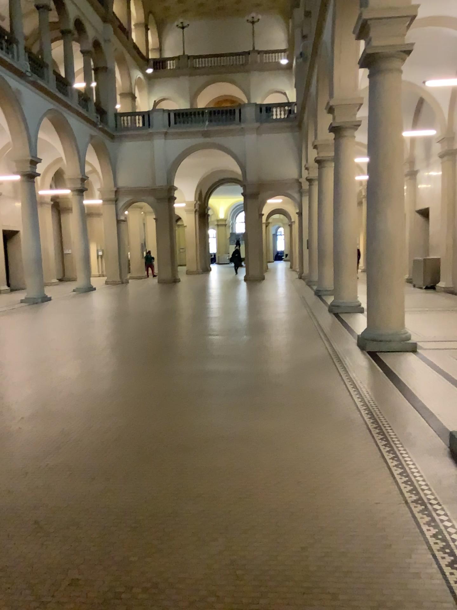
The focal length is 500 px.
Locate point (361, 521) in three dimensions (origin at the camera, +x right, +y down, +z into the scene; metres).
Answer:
(0.75, 1.24, 2.81)

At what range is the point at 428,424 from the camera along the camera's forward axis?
13.6 ft

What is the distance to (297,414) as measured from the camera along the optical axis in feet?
15.0

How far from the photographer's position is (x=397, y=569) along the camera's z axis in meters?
2.40

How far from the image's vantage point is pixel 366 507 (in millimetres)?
2959

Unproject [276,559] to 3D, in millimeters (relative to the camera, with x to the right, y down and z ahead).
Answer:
(241, 1294, 2498)

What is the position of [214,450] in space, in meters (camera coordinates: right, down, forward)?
(-0.10, 1.16, 3.86)

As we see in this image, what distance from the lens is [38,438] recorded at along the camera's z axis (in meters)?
4.15

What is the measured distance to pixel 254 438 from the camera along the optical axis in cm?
408

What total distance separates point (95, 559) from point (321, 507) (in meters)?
1.30

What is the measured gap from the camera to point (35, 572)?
2449 millimetres

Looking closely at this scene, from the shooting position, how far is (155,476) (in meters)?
3.45

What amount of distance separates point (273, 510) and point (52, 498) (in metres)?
1.40

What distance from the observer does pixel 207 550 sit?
2596 mm
